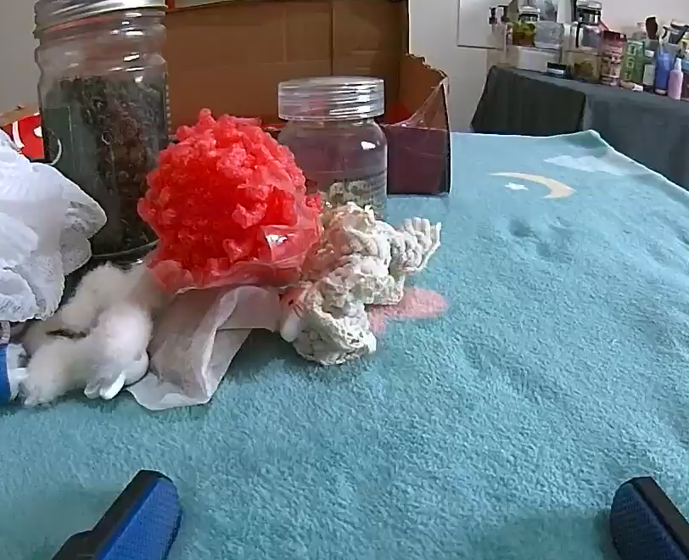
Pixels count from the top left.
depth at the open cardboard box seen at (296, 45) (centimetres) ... 50.5
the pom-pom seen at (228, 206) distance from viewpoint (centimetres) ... 13.2
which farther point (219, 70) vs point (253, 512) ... point (219, 70)
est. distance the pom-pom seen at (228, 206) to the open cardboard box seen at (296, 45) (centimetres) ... 43.6
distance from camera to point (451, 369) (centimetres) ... 15.3
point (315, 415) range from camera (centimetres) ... 13.6
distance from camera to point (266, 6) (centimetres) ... 48.6
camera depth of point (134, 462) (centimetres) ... 12.0
